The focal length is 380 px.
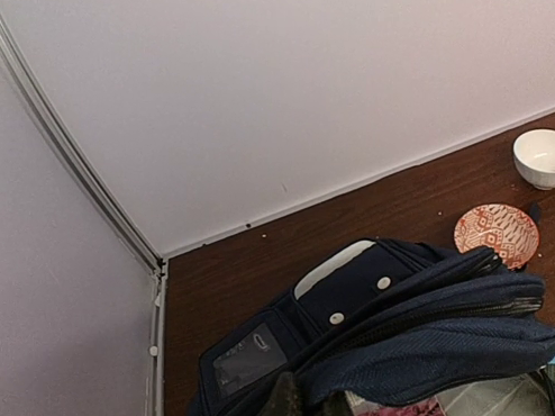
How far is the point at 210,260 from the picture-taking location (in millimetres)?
693

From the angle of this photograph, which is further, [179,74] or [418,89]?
[418,89]

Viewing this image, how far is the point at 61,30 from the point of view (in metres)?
0.477

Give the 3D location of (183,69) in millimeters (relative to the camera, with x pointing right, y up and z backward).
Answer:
(-148, 214, -550)

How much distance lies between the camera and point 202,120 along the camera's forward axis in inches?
23.87

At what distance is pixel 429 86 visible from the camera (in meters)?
0.616

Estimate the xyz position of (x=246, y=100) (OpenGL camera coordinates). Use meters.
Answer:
(-0.051, 0.173, -0.596)

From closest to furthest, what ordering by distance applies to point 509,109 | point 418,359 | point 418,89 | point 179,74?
point 418,359
point 179,74
point 418,89
point 509,109

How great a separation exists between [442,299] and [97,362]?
53.2 centimetres

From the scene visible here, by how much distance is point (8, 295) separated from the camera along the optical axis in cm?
36.9

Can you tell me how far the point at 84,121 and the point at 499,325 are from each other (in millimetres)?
644

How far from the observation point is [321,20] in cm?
53.1

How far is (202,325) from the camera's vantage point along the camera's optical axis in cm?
58.3

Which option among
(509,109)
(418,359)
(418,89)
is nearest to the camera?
(418,359)

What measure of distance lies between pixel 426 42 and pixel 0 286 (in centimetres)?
72.1

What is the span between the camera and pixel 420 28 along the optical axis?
551 mm

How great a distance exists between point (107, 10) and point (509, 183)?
0.709m

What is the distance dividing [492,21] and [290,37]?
0.377 m

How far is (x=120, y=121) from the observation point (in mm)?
585

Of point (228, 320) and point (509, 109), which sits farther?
point (509, 109)

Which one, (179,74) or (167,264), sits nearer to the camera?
(179,74)

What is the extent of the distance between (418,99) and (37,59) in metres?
0.659

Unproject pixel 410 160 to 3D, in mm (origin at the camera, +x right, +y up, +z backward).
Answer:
(261, 93, -707)
